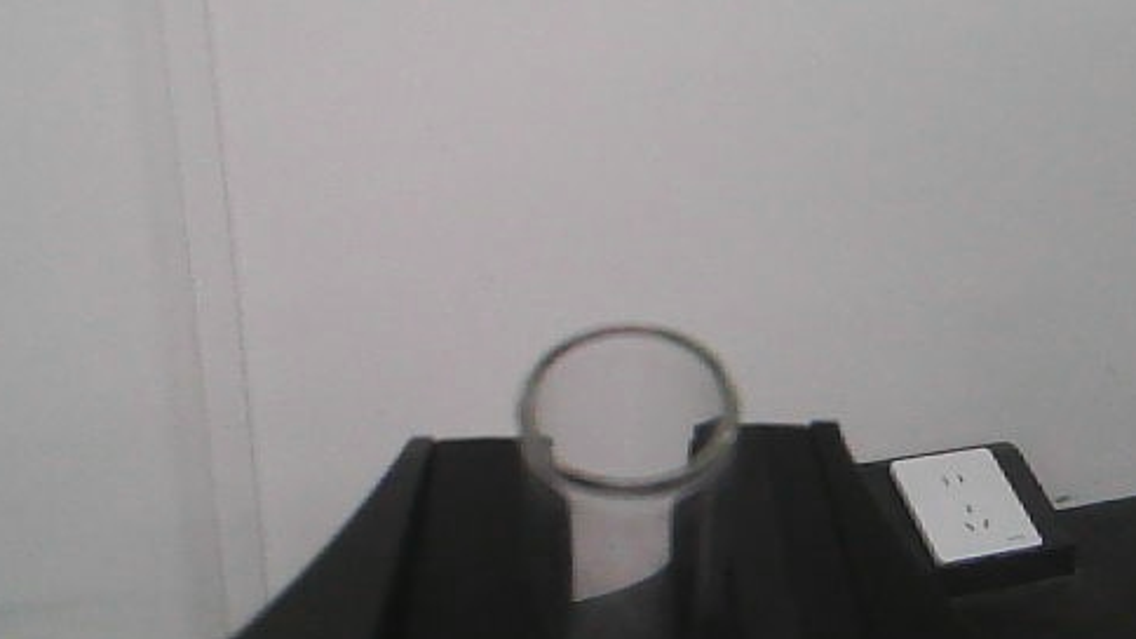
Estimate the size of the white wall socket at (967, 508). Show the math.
Physical size ≈ 8.2 cm
Edges: (940, 454), (991, 555)
Apparent size = √((991 − 940)² + (555 − 454)²) = 113 px
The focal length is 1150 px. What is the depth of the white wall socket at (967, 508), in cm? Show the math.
Distance = focal length × physical size / apparent size = 1150 × 8.2 / 113 = 83.5 cm
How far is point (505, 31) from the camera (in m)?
0.735
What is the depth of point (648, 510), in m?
0.099
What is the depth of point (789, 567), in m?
0.095
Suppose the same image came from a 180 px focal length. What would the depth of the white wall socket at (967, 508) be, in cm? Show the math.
Distance = focal length × physical size / apparent size = 180 × 8.2 / 113 = 13.1 cm
